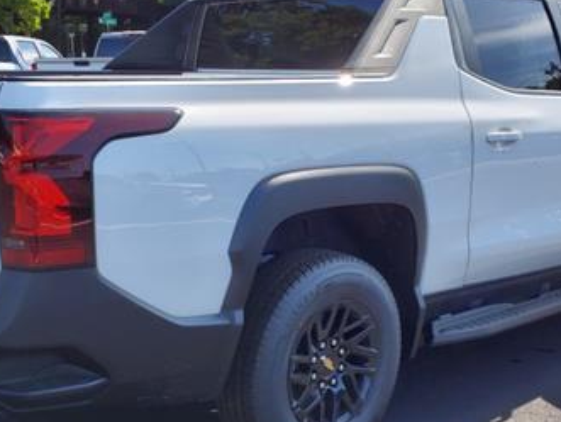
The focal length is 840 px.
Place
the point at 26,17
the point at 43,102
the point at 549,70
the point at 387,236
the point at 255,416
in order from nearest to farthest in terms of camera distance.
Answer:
the point at 43,102 → the point at 255,416 → the point at 387,236 → the point at 549,70 → the point at 26,17

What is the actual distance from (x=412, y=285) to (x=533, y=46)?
1.45 m

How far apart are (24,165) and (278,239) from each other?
1075mm

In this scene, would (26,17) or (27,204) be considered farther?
(26,17)

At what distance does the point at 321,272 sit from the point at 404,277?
1.78ft

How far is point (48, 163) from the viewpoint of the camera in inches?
92.8

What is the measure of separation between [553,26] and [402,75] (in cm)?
134

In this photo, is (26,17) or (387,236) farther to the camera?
(26,17)

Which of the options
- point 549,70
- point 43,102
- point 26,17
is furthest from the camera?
point 26,17

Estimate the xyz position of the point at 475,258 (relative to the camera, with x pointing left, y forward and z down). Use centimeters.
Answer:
(-83, 359, 20)

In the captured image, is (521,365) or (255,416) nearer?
(255,416)

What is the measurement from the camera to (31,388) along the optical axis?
97.6 inches

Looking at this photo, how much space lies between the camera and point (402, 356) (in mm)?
3665

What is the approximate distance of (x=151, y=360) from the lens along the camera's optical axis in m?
2.61

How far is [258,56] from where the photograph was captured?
427cm

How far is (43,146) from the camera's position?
2.35 meters

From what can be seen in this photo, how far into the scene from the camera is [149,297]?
2552mm

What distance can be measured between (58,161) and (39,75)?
32cm

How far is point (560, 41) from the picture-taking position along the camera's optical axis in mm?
4236

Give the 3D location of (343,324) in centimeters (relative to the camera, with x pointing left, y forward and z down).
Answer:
(-24, 320, 43)

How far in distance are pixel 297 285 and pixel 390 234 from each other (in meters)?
0.61

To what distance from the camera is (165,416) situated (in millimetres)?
3774

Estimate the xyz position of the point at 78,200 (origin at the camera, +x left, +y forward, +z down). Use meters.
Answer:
(0.57, 2.39, -0.03)
